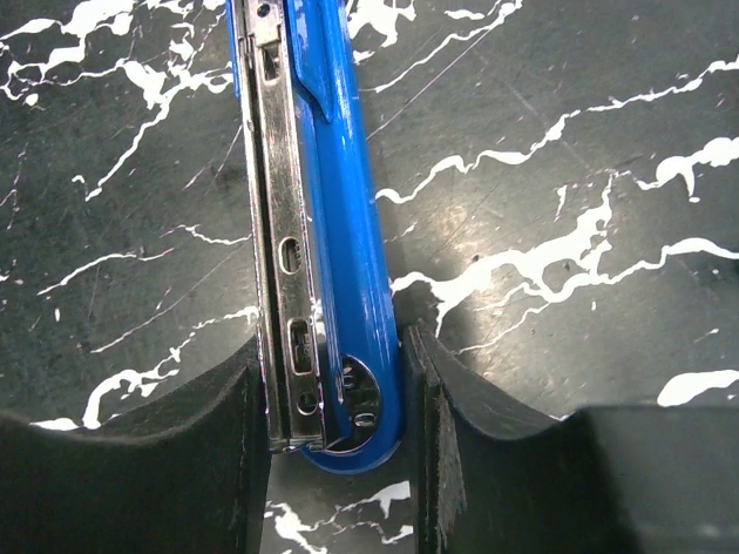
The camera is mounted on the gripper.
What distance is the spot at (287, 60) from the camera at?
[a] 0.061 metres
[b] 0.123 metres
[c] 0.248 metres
[b] 0.123 metres
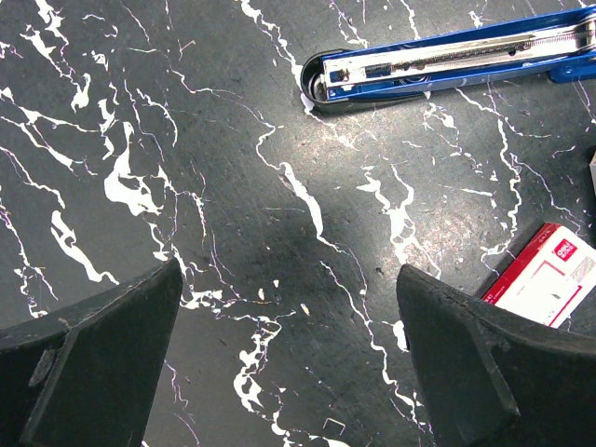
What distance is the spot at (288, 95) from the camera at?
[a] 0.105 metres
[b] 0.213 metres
[b] 0.213 metres
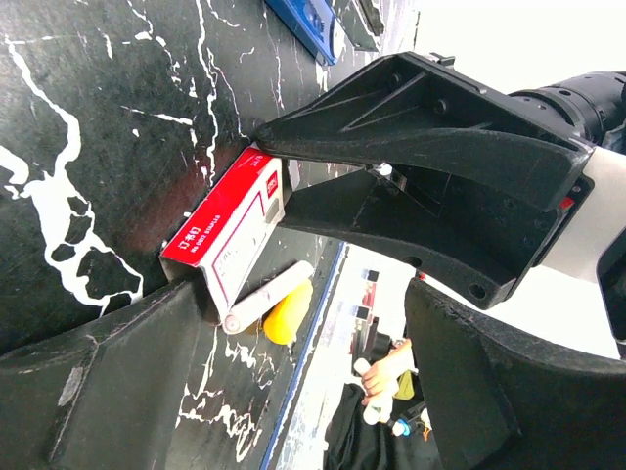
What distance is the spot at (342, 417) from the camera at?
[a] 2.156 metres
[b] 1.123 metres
[b] 1.123 metres
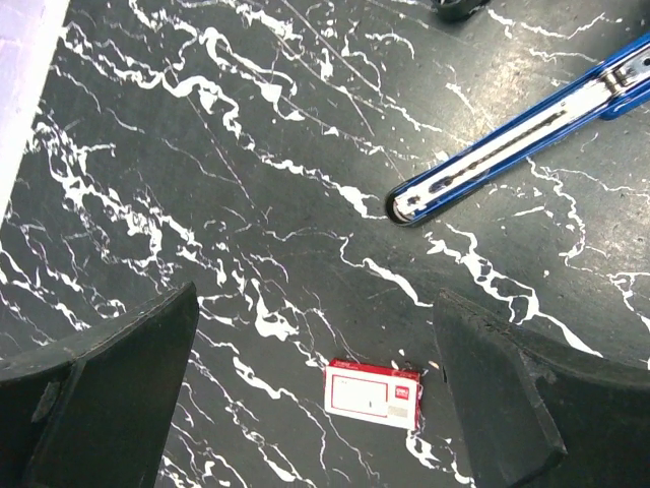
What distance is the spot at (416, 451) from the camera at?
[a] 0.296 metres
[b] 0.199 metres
[a] 0.296 metres
